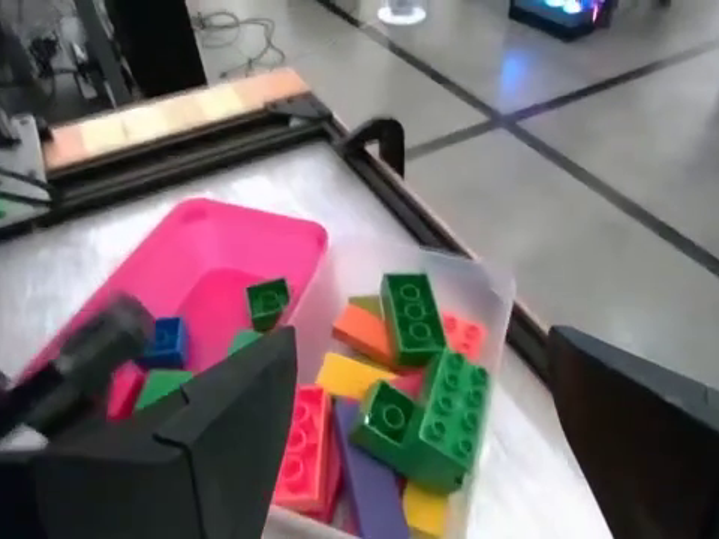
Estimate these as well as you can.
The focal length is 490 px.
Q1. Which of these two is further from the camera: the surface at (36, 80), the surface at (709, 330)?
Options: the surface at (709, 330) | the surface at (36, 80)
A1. the surface at (36, 80)

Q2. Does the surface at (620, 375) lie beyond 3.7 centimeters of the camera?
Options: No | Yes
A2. Yes

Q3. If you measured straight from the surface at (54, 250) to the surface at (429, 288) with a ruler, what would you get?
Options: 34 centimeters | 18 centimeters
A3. 34 centimeters

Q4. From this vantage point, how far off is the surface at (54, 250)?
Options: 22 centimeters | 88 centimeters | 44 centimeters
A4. 44 centimeters

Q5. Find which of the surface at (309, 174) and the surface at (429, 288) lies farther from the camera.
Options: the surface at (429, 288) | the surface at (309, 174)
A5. the surface at (309, 174)

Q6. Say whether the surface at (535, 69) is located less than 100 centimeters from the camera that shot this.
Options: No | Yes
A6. No

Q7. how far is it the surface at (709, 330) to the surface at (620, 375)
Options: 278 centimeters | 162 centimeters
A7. 162 centimeters

